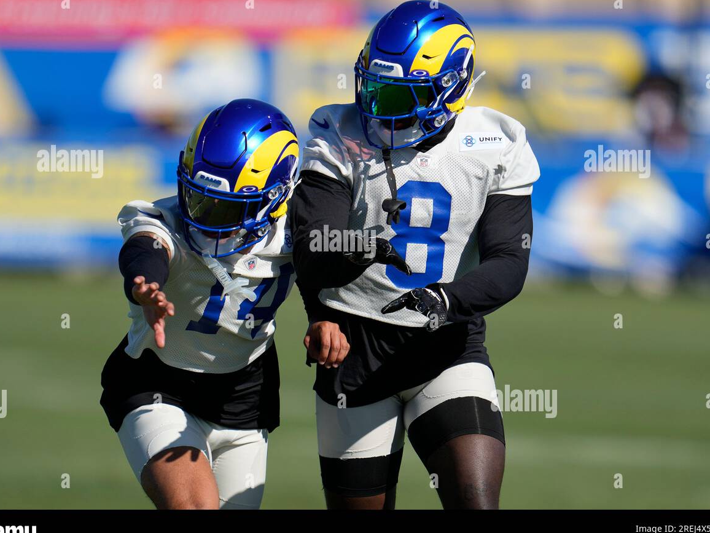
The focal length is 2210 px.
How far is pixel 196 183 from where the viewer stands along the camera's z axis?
786cm

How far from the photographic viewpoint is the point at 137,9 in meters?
37.5

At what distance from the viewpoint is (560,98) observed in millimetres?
37025

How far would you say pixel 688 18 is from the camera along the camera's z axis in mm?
45955

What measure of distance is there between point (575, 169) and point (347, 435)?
92.0ft

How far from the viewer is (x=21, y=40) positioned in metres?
36.7

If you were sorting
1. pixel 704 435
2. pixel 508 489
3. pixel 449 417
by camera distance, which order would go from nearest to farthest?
pixel 449 417 < pixel 508 489 < pixel 704 435

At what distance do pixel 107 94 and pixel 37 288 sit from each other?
5008mm

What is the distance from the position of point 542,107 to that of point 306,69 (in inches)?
159

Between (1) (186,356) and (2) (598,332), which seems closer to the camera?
(1) (186,356)

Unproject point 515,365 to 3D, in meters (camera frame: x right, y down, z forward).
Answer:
(1.67, 1.03, 22.95)

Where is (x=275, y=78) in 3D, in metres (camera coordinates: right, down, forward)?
(-1.33, -3.15, 37.03)

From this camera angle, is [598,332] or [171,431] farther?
[598,332]

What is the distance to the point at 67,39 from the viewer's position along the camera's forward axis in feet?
119

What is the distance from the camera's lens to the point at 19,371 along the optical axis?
21.5 m

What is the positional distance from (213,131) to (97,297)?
23.6 meters

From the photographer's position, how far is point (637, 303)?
33.1 metres

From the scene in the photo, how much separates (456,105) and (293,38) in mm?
29691

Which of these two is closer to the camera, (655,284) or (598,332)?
(598,332)

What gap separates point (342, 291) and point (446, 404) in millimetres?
605

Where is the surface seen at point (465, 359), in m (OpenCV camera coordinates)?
(0.40, 0.34, 8.04)

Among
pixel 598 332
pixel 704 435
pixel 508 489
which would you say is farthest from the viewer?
pixel 598 332

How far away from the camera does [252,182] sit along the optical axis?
7.89 meters
